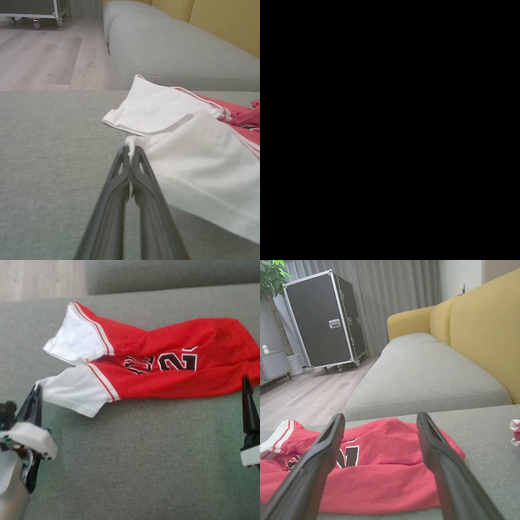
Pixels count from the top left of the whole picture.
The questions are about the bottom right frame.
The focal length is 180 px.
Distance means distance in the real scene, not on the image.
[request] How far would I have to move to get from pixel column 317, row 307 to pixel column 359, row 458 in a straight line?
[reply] 8.7 feet
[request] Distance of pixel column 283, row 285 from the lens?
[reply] 7.7 feet
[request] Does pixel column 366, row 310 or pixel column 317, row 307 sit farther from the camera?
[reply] pixel column 366, row 310
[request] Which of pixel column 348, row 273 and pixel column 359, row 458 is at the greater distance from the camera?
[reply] pixel column 348, row 273
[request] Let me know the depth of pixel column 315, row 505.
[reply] 0.2 feet
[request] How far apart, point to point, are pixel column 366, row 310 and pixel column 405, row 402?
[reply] 10.8 feet
